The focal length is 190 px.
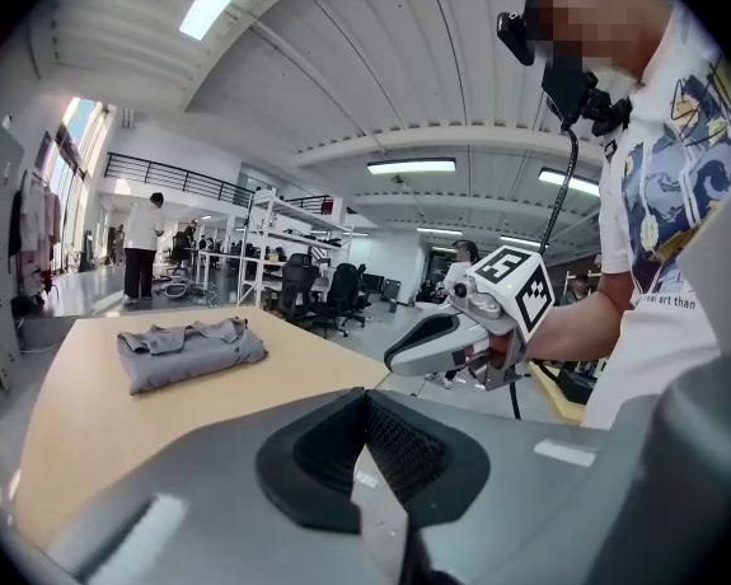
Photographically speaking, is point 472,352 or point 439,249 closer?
point 472,352

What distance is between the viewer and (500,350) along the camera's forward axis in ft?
0.586

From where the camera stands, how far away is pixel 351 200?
4.482 m

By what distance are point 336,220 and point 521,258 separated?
14.502 feet

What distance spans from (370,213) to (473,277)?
17.890 ft

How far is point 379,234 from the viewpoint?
5.837 metres

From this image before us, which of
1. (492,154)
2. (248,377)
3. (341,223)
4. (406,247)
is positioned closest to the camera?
(248,377)

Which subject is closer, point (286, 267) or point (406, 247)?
point (286, 267)

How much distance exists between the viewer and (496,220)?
408.4 cm

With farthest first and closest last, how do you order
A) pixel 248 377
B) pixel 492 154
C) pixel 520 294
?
pixel 492 154
pixel 248 377
pixel 520 294

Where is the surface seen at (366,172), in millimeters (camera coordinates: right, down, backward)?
(31, -2239, -3246)

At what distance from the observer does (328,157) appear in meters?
2.527

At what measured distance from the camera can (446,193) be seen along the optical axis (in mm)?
3494

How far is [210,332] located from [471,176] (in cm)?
366.1

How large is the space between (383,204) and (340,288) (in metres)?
2.513

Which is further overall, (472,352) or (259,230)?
(259,230)

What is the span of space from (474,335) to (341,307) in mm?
2675

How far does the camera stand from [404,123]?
1.825 metres

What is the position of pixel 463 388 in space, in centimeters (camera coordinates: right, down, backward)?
(113.1, 110.1, -193.6)

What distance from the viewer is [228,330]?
0.626 m

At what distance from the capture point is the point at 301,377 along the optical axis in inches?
21.16

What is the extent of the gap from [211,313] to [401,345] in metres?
1.099

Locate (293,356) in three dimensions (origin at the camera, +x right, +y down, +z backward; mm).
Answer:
(-266, 236, -657)
